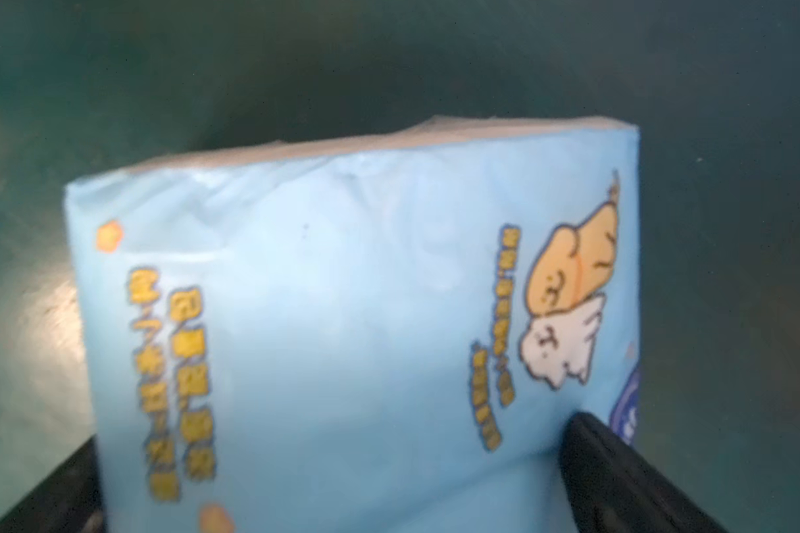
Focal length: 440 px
Vertical offset of the pale blue pack seen at <359, 311> w.r.t. gripper axis, end-effector frame.
4.4 cm up.

